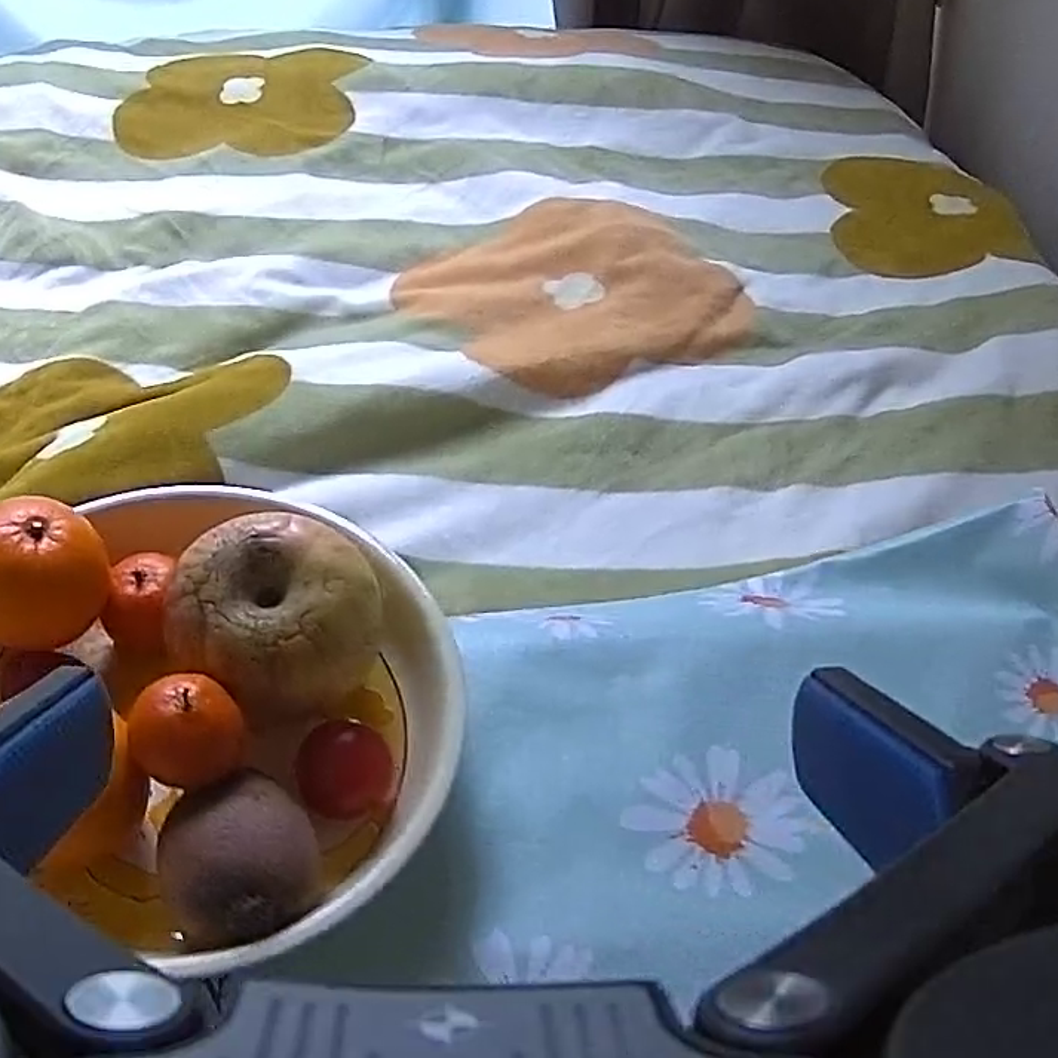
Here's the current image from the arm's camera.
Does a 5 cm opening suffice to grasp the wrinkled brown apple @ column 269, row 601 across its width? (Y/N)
N.
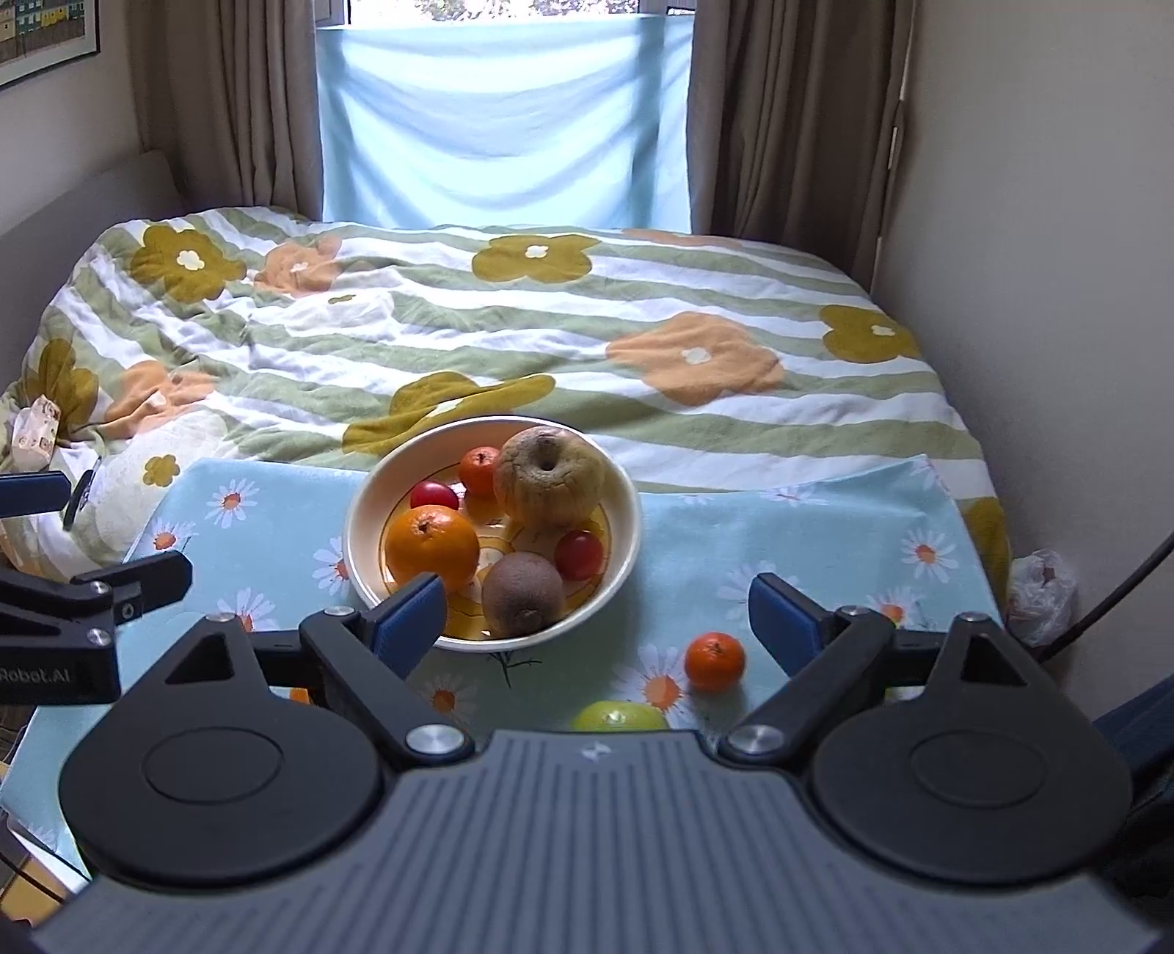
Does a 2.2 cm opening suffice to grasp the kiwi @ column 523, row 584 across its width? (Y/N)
N.
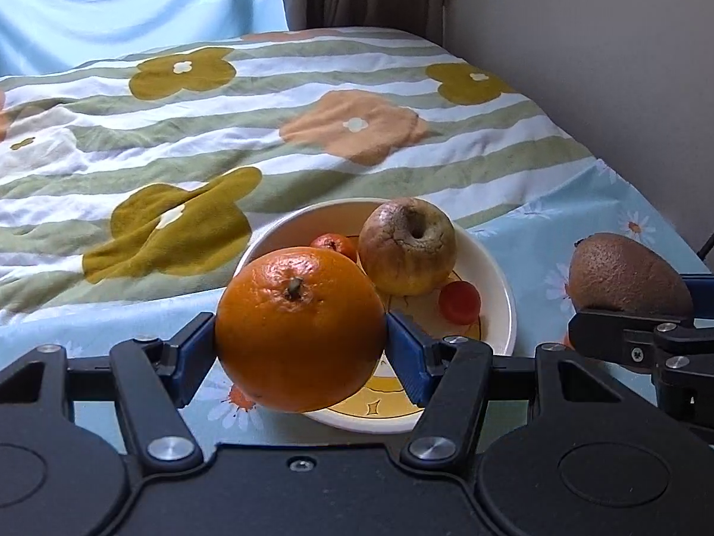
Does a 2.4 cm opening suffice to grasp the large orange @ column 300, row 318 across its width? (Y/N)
N.
